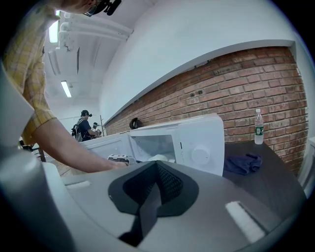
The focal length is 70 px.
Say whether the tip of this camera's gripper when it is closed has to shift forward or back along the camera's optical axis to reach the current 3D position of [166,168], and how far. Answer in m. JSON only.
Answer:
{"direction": "back", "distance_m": 0.024}

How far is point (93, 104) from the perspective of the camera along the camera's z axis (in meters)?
2.999

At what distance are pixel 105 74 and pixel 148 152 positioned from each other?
3.135 metres

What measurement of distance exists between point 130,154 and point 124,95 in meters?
1.126

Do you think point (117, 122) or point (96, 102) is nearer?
point (117, 122)

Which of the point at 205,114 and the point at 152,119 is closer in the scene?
the point at 205,114

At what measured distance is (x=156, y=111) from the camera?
3.032ft

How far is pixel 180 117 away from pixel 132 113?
92.1 cm

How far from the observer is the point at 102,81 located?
7.945ft

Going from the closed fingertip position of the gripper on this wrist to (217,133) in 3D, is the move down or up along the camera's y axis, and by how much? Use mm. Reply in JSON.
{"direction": "up", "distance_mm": 34}

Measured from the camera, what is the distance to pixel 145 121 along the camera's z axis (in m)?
1.086

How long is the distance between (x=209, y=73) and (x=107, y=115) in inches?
104.50

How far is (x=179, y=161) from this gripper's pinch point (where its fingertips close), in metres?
0.161

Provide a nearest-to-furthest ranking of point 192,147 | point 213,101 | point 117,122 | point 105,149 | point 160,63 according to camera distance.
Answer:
1. point 192,147
2. point 105,149
3. point 213,101
4. point 160,63
5. point 117,122

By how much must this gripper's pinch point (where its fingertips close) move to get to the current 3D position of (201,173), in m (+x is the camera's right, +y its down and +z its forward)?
(0.055, 0.000, -0.042)

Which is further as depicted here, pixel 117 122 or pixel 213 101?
pixel 117 122

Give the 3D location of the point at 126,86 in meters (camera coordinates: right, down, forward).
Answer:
(-0.539, -0.637, 1.135)

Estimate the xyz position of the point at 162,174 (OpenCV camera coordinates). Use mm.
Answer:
(6, 65, 85)

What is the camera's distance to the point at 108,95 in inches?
75.26

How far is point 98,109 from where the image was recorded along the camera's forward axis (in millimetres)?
3162

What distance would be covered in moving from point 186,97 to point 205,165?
25.07 inches

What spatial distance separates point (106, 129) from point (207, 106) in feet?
12.058

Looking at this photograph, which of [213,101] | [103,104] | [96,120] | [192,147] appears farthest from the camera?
[96,120]

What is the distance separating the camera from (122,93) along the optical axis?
1.260 meters

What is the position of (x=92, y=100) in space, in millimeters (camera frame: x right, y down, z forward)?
(-3362, -1206, 2986)

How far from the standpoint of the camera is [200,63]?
47.9 centimetres

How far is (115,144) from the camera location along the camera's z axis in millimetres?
366
